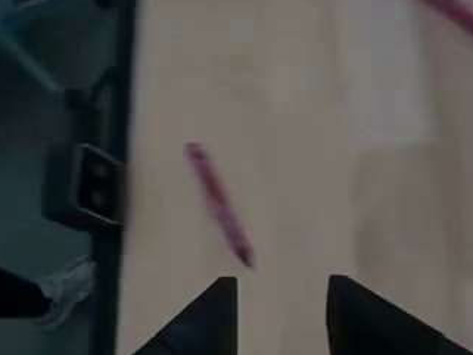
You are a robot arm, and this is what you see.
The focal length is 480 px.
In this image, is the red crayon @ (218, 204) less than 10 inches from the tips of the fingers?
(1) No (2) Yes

2

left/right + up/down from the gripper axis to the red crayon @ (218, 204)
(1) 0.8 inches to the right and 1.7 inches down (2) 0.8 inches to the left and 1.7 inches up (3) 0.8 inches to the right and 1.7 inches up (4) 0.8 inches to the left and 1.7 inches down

4

